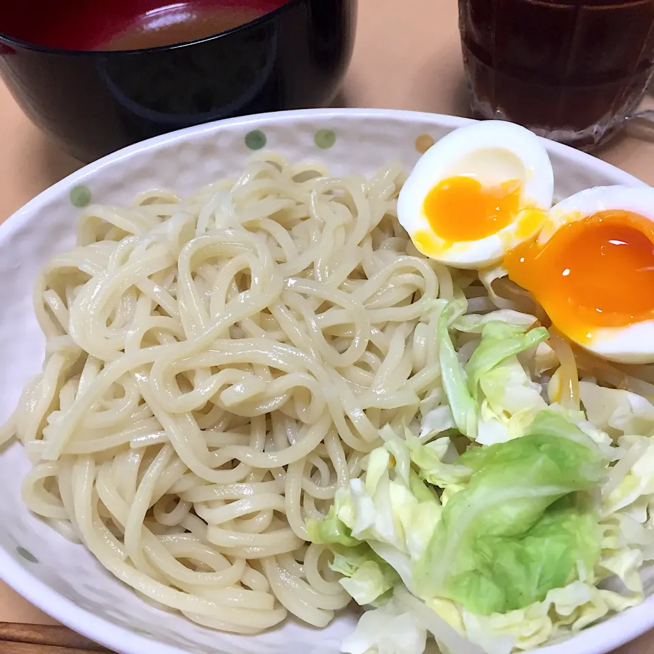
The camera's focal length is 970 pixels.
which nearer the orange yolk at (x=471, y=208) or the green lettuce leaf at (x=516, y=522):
the green lettuce leaf
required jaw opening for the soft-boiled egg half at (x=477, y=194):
4.2 centimetres
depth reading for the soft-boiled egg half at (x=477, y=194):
31.2 centimetres
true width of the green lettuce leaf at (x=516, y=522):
5.6 centimetres
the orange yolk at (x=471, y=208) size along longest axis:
3.1 centimetres
